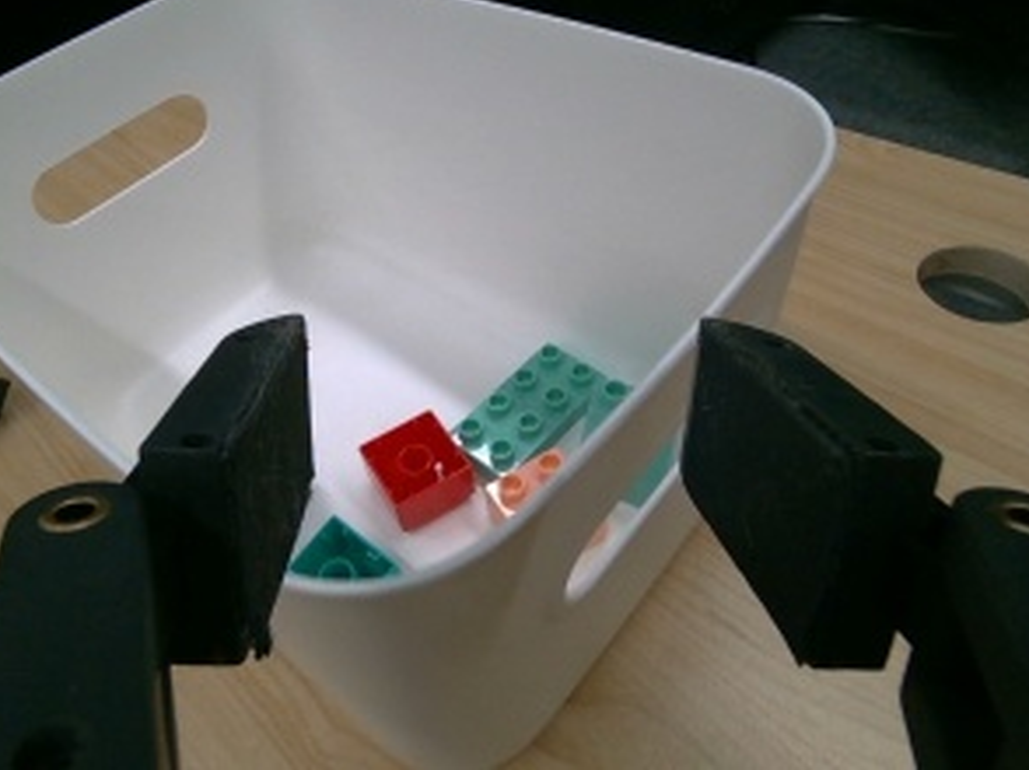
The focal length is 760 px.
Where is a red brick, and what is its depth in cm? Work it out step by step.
Location: (418, 467)
Endpoints: (397, 425), (446, 513)
Apparent span = sqrt((446 - 397)^2 + (513 - 425)^2) = 101 px
Physical span ≈ 3.9 cm
Distance = focal length * physical span / apparent span = 760 * 3.9 / 101 = 29.3 cm
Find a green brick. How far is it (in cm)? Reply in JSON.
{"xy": [544, 400], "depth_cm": 30.0}
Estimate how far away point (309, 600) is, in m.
0.122
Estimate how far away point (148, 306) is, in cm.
35.2
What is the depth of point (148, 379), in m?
0.356
